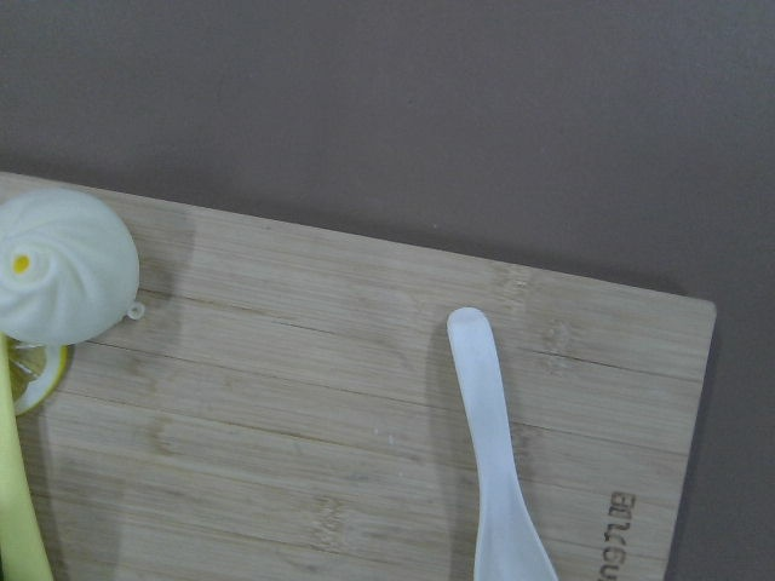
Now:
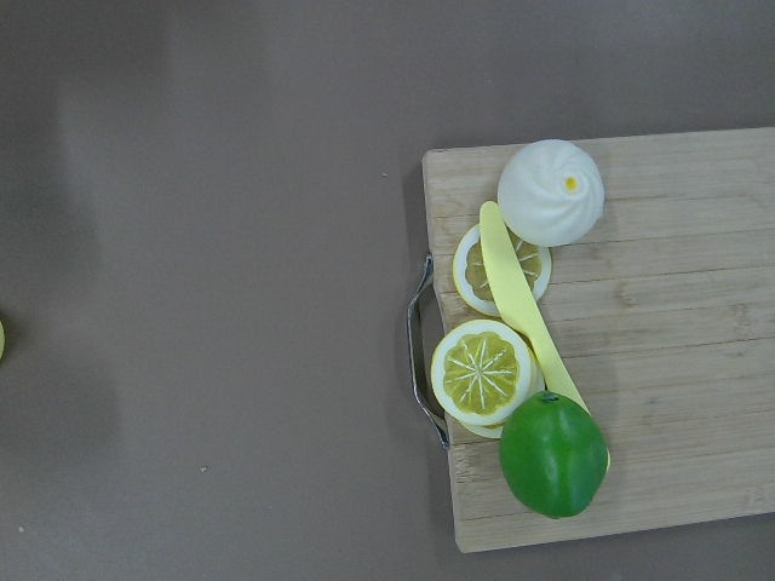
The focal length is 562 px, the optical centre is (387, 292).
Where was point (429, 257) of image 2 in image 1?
out of view
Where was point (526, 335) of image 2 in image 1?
out of view
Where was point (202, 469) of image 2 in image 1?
out of view
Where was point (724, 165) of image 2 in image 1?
[366, 291]
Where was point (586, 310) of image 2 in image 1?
[102, 442]
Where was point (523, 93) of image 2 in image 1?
[130, 116]
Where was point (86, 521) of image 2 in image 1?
out of view
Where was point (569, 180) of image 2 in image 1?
[21, 259]
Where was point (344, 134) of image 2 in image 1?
out of view
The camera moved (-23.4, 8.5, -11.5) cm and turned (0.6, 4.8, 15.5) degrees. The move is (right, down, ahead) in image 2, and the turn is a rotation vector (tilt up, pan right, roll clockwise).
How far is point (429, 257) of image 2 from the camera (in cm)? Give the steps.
Match in image 1: out of view, so can't triangulate
Estimated depth ≈ 33.5 cm
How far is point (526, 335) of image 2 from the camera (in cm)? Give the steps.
Match in image 1: out of view, so can't triangulate
Estimated depth ≈ 32.4 cm
